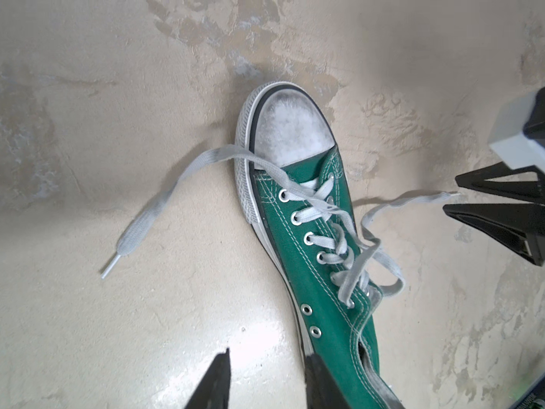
Operator: What's the image-vertical offset of the sneaker at x=288, y=168 from the gripper's line in the wrist camera?
a) down: 3.8 cm
b) up: 3.8 cm
Robot: b
Operator: The sneaker at x=288, y=168: how far in front of the fingers, along the direction the hand points?
a) 11.4 cm
b) 18.0 cm
Robot: a
